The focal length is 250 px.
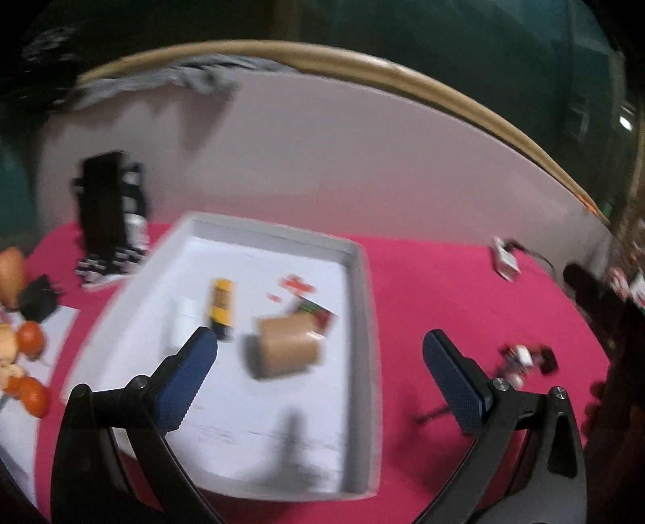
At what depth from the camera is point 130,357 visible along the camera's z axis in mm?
182

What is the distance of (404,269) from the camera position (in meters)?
0.38

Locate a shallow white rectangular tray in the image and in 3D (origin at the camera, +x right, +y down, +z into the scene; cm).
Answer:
[363,306], at (4.8, 4.5, 26.1)

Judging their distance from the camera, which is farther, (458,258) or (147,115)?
(458,258)

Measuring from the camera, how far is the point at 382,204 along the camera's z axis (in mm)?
407

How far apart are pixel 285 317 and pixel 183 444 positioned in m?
0.15

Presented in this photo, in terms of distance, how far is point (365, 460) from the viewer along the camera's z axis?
138mm

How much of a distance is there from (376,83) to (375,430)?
17.31 inches

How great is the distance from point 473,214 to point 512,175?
145 millimetres

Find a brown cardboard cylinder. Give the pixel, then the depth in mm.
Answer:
(288, 347), 192 mm

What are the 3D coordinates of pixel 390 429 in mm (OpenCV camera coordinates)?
(66, 152, 186)

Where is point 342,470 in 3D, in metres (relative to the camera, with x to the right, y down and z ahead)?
(0.019, 0.168, 0.151)

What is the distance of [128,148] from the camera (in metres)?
0.26

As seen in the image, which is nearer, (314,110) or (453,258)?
(314,110)

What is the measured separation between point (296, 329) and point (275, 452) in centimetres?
10.8

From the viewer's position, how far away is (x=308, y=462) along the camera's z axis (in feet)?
0.50

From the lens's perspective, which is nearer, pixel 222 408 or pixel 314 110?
pixel 222 408

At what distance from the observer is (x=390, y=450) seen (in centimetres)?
16.9

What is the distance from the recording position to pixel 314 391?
0.21 m
